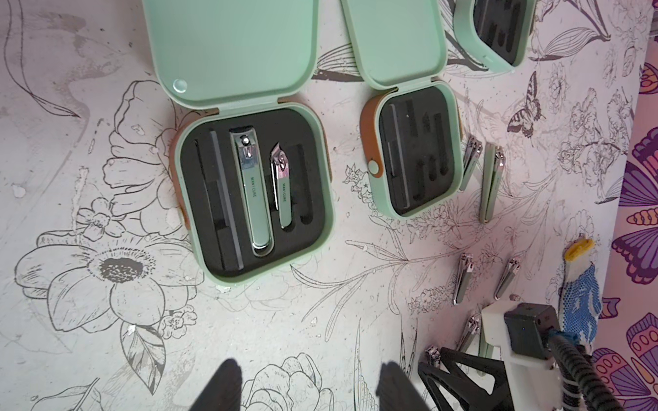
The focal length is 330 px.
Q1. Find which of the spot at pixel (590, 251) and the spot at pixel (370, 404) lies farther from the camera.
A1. spot at pixel (590, 251)

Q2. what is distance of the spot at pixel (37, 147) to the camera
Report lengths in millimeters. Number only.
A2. 170

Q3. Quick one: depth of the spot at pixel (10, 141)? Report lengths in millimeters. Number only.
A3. 164

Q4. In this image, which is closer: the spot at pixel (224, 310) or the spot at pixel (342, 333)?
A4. spot at pixel (224, 310)

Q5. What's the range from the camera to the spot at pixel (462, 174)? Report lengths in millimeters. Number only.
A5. 346

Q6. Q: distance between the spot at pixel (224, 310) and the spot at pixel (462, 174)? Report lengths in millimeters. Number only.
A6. 259

